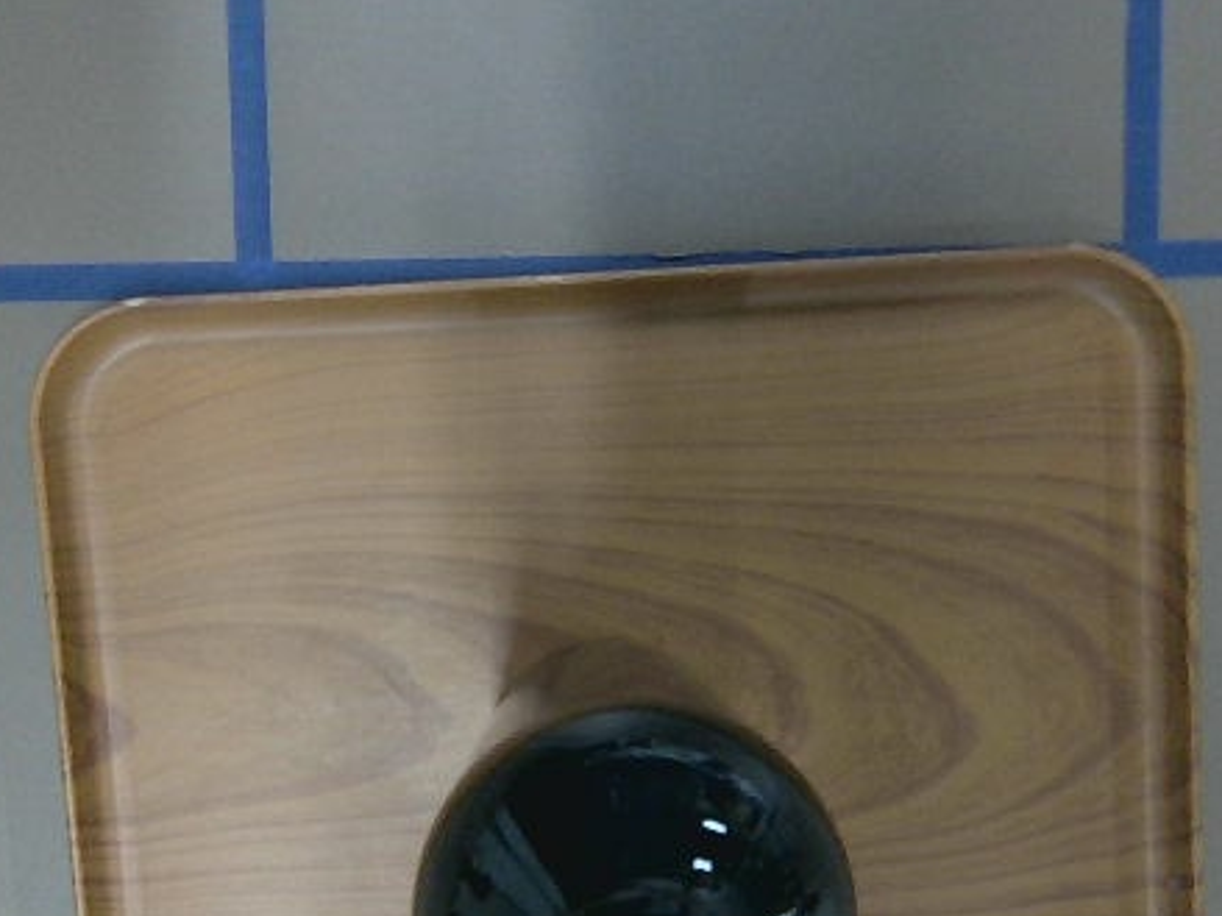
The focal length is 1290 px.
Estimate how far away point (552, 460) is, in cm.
35.3
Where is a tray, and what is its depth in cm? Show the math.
Pixel: (878, 494)
Edge pixels: (62, 712), (1190, 644)
Apparent size = √((1190 - 62)² + (712 - 644)²) = 1130 px
Actual size ≈ 31.2 cm
Depth = focal length · actual size / apparent size = 1290 · 31.2 / 1130 = 35.6 cm
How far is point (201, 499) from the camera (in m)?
0.35
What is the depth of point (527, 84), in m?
0.35
